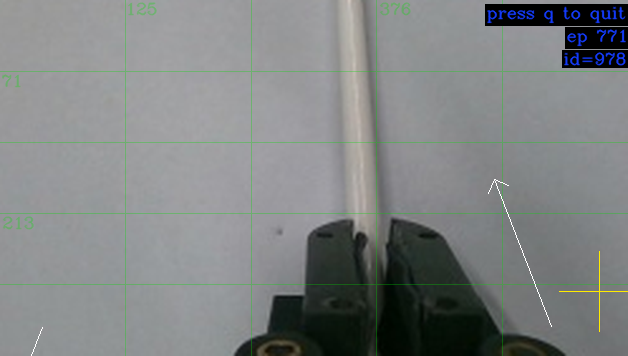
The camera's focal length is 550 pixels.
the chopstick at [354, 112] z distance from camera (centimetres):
12.2
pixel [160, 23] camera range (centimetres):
13.3
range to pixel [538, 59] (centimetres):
12.6
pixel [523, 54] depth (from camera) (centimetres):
12.7
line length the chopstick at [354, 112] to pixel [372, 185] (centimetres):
1.8
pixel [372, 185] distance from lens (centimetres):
11.6
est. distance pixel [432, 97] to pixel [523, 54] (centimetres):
2.4
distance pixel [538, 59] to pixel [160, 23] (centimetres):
8.8
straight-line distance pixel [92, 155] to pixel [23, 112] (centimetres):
2.0
